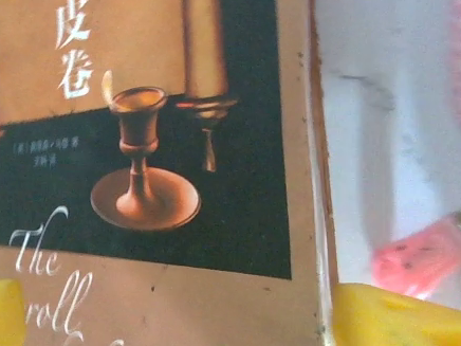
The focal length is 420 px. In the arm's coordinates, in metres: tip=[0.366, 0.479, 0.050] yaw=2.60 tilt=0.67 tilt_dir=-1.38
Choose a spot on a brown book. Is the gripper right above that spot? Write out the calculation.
Brown book: at (132, 130)
Spot straight below the gripper: (199, 290)
Offset right in the image: about -0.020 m
Offset up in the image: about 0.041 m
Image right, in the arm's axes = (cos(yaw), sin(yaw)) = (cos(2.60), sin(2.60)) = (-0.857, 0.516)
Image up, in the arm's axes = (-sin(yaw), cos(yaw)) = (-0.516, -0.857)
Move = offset right * image right + offset up * image up = -0.020 * (-0.857, 0.516) + 0.041 * (-0.516, -0.857) = (-0.004, -0.045) m
Target = tip + move = (0.366, 0.479) + (-0.004, -0.045) = (0.362, 0.434) m
Distance to move = sqrt((-0.004)^2 + (-0.045)^2) = 0.045 m
Lined up (within 0.02 m)? 0.045 >= 0.02, so no
